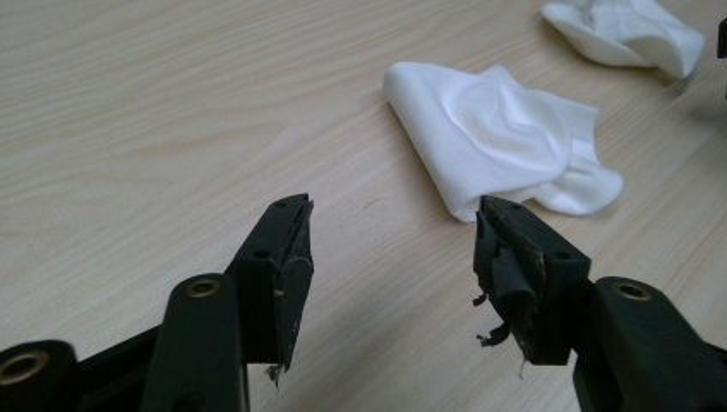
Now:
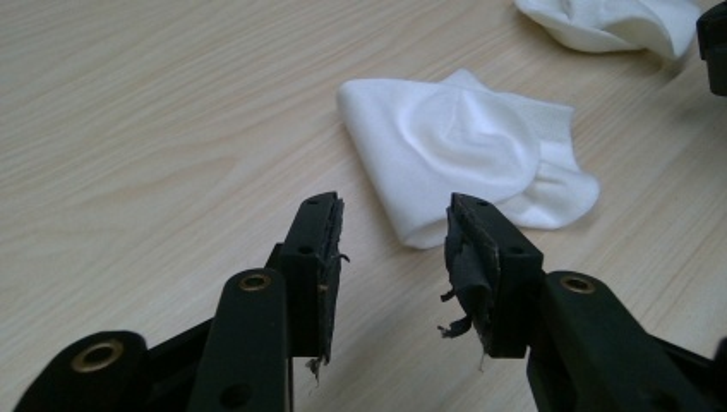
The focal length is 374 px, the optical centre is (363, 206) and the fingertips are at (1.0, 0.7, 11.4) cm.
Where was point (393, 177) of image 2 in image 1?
[445, 152]
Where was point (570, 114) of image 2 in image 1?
[595, 114]
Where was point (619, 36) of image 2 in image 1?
[636, 52]
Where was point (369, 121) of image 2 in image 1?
[420, 99]
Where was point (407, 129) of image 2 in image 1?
[452, 112]
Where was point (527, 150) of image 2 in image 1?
[560, 142]
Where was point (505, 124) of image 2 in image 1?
[540, 117]
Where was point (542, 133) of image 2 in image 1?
[571, 128]
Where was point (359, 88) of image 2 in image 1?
[408, 69]
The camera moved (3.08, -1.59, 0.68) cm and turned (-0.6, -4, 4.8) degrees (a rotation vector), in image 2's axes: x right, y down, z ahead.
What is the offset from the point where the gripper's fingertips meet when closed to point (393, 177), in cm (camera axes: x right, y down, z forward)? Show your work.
Same point in image 1: (445, 152)
Lens distortion: small
With the camera's turn undone = (445, 152) rotated by (0.6, 4, -4.8) degrees = (468, 139)
Parallax in x = 468 − 393 = 75 px
Pixels from centre = 468 − 363 = 105 px
Depth = (focal length × move right − pixels from centre × move ahead) / parallax = (374 × 3.08 − 105 × 0.68) / 75 = (1151.92 − 71.4) / 75 = 1080.52 / 75 = 14.4 cm
Right of the camera = (x − centre x) × depth / focal length = (393 − 363) × 14.4 / 374 = 1.2 cm
Down from the camera = (y − centre y) × depth / focal length = (177 − 206) × 14.4 / 374 = -1.1 cm
Offset = (right, down, depth) − fingertips = (1.2, -1.1, 14.4) − (1.0, 0.7, 11.4) = (0.2, -1.8, 3.0) cm
Would closing now pinch that exact spot? no
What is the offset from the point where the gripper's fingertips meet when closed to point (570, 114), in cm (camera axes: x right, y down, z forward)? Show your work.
Same point in image 1: (595, 114)
Lens distortion: small
With the camera's turn undone = (595, 114) rotated by (0.6, 4, -4.8) degrees = (624, 84)
Parallax in x = 624 − 570 = 54 px
Pixels from centre = 624 − 363 = 261 px
Depth = (focal length × move right − pixels from centre × move ahead) / parallax = (374 × 3.08 − 261 × 0.68) / 54 = (1151.92 − 177.48) / 54 = 974.44 / 54 = 18.0 cm
Right of the camera = (x − centre x) × depth / focal length = (570 − 363) × 18.0 / 374 = 10.0 cm
Down from the camera = (y − centre y) × depth / focal length = (114 − 206) × 18.0 / 374 = -4.4 cm
Offset = (right, down, depth) − fingertips = (10.0, -4.4, 18.0) − (1.0, 0.7, 11.4) = (9.0, -5.1, 6.6) cm
Would closing now pinch that exact spot? no
